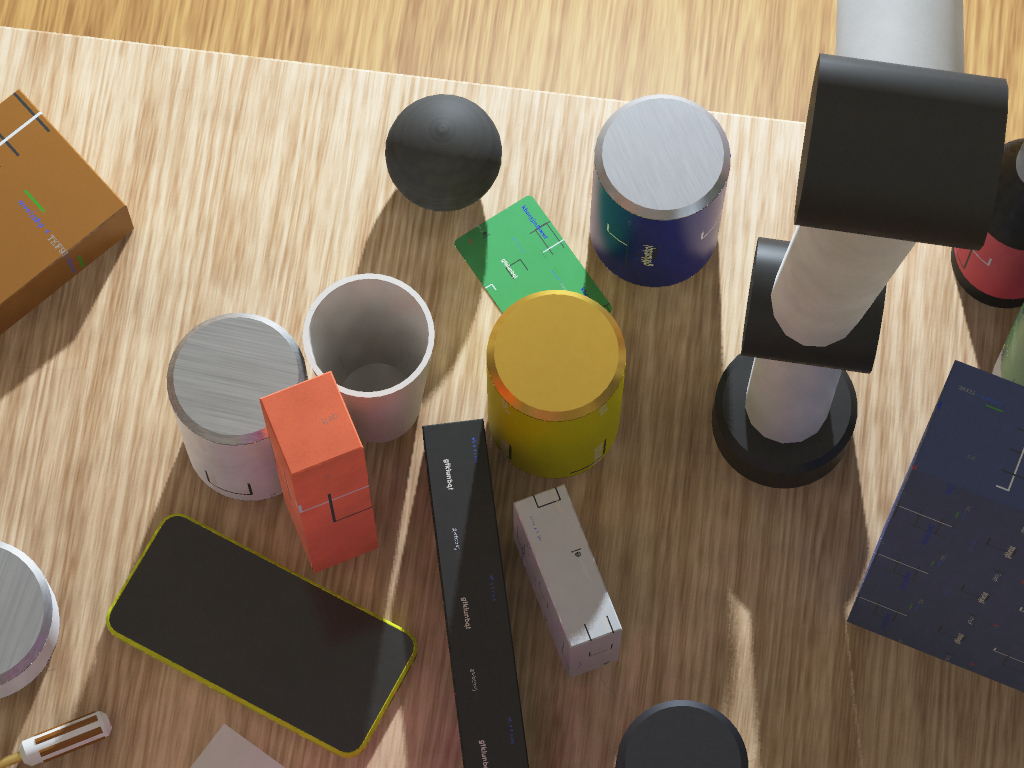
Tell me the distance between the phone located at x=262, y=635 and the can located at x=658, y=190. 32 cm.
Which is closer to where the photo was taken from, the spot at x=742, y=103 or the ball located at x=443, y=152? The ball located at x=443, y=152.
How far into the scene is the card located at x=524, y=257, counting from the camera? 169 cm.
